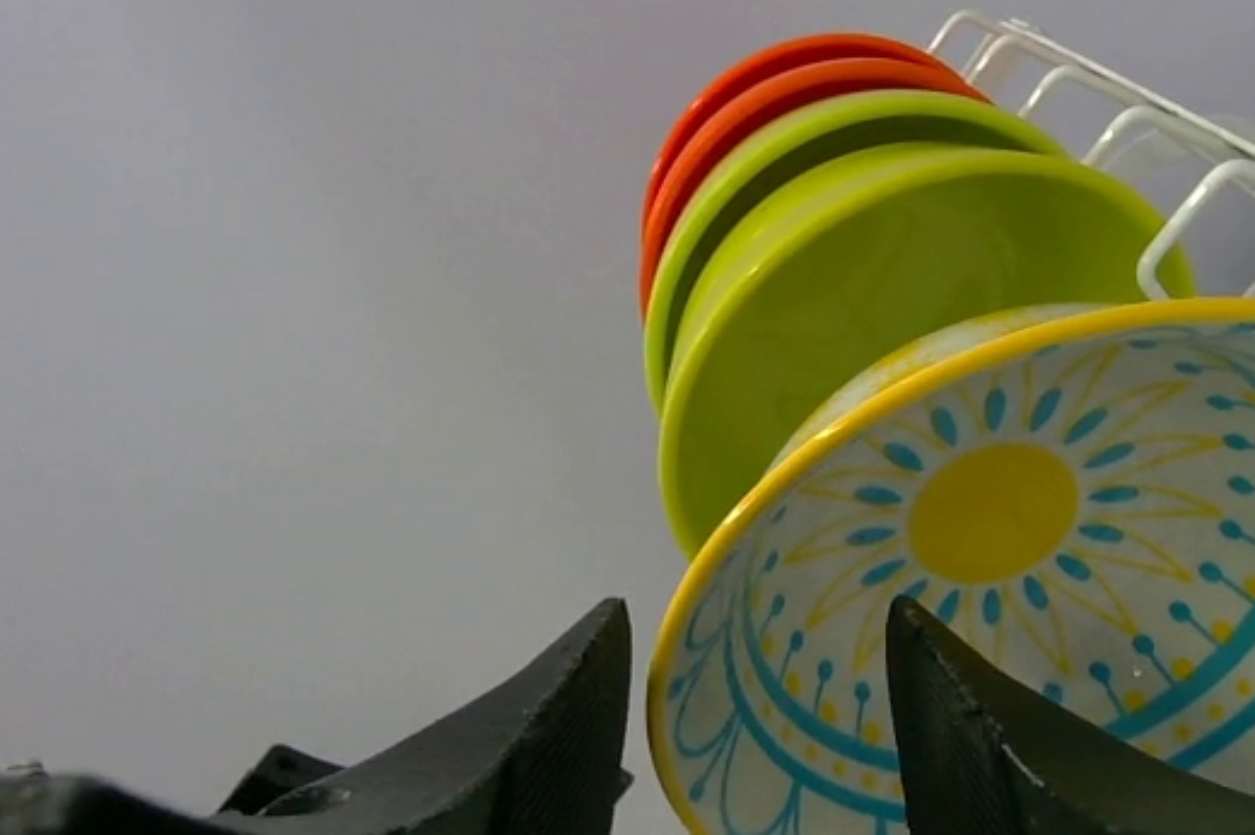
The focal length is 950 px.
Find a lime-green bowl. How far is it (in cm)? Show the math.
Location: (891, 244)
Opposite edges: (661, 412), (1089, 169)
Size in the image = √((1089 − 661)² + (412 − 169)²) = 492 px
Physical size ≈ 8.7 cm
Distance from the camera = focal length × physical size ÷ size in the image = 950 × 8.7 ÷ 492 = 16.8 cm
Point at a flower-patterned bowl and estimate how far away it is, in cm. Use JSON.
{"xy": [1150, 503], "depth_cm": 16.9}
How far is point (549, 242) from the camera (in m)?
0.445
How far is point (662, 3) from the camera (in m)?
0.393
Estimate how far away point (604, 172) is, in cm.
43.1
